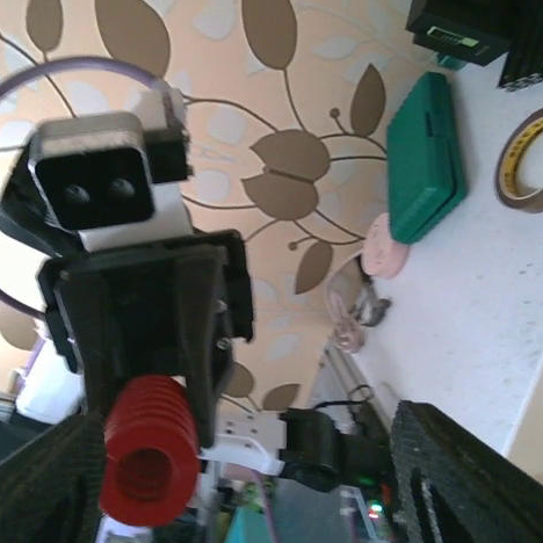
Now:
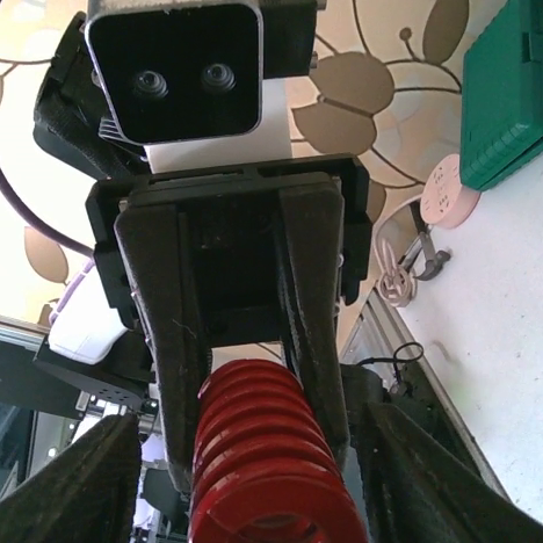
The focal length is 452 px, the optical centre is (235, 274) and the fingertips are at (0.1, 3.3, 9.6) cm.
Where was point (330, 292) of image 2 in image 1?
[205, 327]
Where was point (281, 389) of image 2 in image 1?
[167, 390]
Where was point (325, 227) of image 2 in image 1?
[205, 283]
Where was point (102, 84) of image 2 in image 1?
[44, 196]
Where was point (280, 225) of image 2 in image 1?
[176, 283]
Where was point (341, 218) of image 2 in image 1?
[217, 276]
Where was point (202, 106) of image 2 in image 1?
[113, 205]
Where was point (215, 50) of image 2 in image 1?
[117, 171]
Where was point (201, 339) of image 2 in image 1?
[124, 370]
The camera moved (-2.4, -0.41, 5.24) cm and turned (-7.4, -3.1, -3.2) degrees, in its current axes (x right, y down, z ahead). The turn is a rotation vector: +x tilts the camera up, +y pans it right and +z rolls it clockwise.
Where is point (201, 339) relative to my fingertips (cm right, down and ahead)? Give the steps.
Match in image 1: (124, 370)
Lens distortion: small
Without the rotation = (124, 370) rotated by (7.4, 3.1, 3.2) degrees = (148, 304)
Shift in x = 148 − 201 = -53 px
Pixels from centre = 148 − 235 = -87 px
Depth = (focal length × move right − pixels from centre × move ahead) / shift = (452 × (-2.4) − (-87) × 5.24) / (-53) = (-1084.8 − (-455.88)) / (-53) = -628.92 / (-53) = 11.9 cm
Right of the camera = (x − centre x) × depth / focal length = (201 − 235) × 11.9 / 452 = -0.9 cm
Down from the camera = (y − centre y) × depth / focal length = (339 − 274) × 11.9 / 452 = 1.7 cm
From the fingertips = (right, down, depth) − fingertips = (-0.9, 1.7, 11.9) − (0.1, 3.3, 9.6) = (-1.0, -1.6, 2.3) cm
If I closed now, would that point be between the fingertips? no
